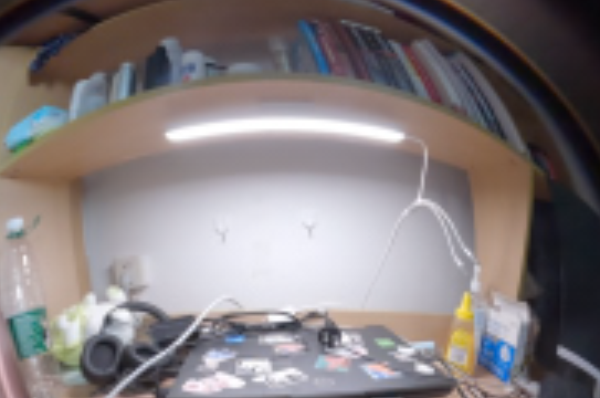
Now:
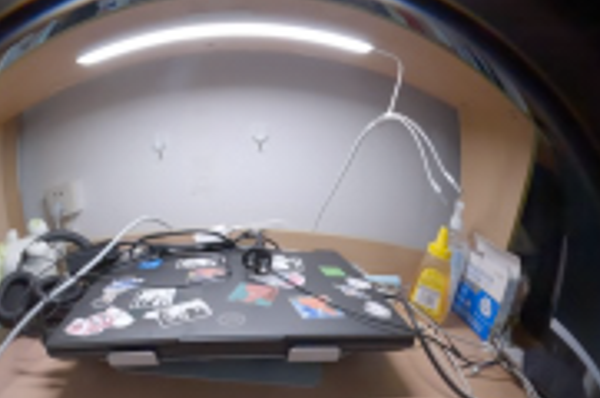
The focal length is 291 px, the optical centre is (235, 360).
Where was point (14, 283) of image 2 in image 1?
[100, 344]
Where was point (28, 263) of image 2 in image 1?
[111, 327]
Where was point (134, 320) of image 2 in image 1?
[245, 382]
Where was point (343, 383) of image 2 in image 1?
out of view
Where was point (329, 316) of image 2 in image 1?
[392, 376]
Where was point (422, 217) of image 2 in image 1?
[447, 283]
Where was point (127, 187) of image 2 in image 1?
[193, 266]
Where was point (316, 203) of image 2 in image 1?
[359, 283]
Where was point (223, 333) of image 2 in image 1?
[321, 391]
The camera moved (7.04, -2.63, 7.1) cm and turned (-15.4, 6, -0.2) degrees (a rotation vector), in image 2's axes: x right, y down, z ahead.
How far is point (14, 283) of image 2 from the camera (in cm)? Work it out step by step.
Same point in image 1: (100, 344)
Lens distortion: too large to triangulate
Depth: about 34.6 cm
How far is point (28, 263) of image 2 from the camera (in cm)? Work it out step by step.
Same point in image 1: (111, 327)
Lens distortion: too large to triangulate
Depth: about 37.4 cm
